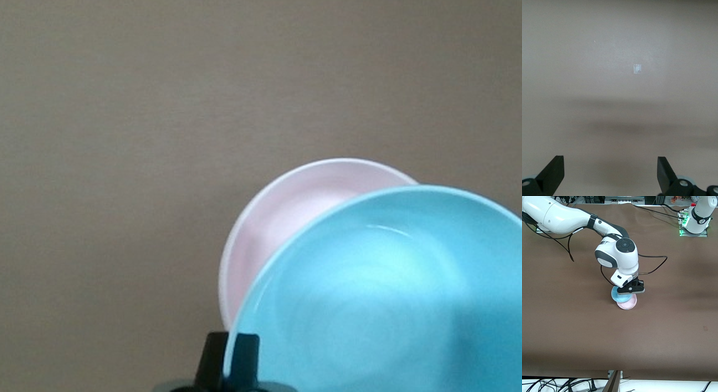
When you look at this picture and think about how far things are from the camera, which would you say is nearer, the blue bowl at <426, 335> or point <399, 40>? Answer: blue bowl at <426, 335>
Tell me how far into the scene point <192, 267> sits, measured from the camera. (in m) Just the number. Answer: 0.301
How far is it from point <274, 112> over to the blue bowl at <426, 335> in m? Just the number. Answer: 0.168
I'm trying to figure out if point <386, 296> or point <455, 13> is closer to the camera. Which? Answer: point <386, 296>
